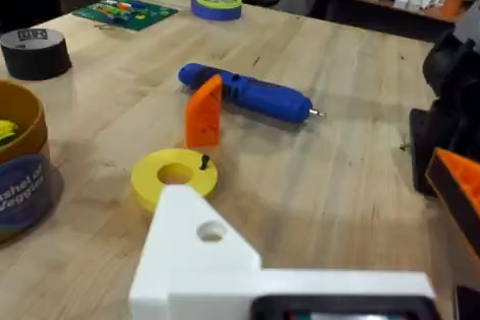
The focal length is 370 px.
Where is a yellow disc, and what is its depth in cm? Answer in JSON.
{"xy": [170, 167], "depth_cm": 40.2}
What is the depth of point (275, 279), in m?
0.10
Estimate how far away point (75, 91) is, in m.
0.53
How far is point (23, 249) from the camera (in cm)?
31.4
